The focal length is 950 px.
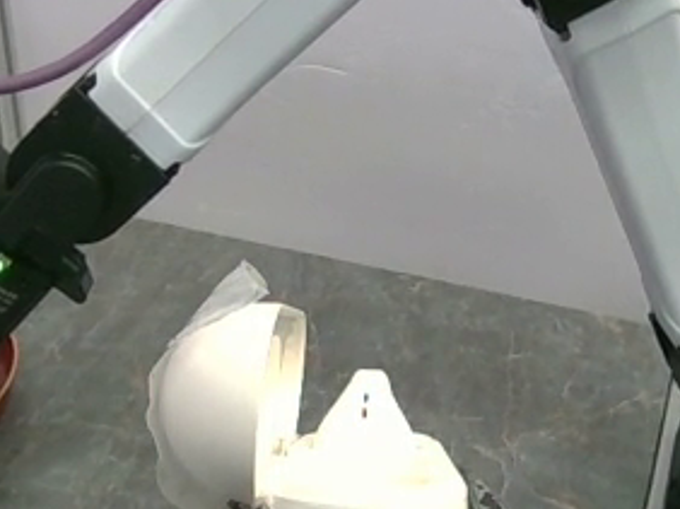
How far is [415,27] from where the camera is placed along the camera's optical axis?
847 millimetres

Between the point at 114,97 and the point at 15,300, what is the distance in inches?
4.65

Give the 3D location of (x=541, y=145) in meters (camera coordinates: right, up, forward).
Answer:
(0.177, 0.094, 0.838)

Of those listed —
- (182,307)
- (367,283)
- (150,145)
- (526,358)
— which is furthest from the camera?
(367,283)

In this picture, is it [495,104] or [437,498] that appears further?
[495,104]

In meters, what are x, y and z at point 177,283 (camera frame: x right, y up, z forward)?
(-0.143, -0.027, 0.847)

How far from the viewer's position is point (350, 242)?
0.940m

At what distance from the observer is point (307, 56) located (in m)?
0.893

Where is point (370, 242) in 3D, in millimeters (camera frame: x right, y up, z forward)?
(30, 10, 932)

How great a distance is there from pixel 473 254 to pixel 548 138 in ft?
0.428

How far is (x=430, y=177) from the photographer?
887 millimetres

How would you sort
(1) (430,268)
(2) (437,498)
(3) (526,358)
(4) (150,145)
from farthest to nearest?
1. (1) (430,268)
2. (3) (526,358)
3. (4) (150,145)
4. (2) (437,498)

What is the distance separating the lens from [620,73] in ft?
1.364

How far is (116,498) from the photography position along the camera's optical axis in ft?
1.884

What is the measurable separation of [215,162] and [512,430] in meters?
0.455

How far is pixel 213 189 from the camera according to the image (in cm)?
98.1

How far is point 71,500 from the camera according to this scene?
0.571m

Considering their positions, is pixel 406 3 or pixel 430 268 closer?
pixel 406 3

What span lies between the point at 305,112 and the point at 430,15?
151 millimetres

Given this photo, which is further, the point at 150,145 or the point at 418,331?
the point at 418,331

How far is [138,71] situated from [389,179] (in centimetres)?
49.8

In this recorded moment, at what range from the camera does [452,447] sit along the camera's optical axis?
634 millimetres

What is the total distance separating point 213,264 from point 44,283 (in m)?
0.413
